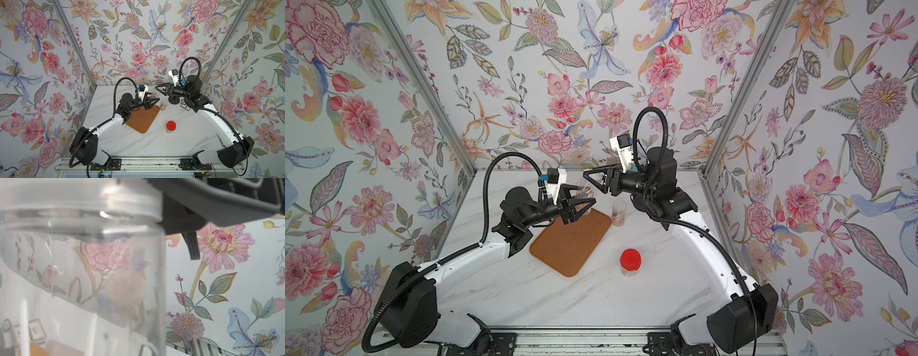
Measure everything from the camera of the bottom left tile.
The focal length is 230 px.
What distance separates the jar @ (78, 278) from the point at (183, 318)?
About 29.0 inches
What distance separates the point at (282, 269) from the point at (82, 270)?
About 29.0 inches
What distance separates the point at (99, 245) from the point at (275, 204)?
About 2.5 inches
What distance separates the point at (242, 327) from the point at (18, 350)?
About 30.8 inches
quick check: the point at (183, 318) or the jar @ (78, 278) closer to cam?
The jar @ (78, 278)
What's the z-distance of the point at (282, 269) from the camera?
About 28.0 inches
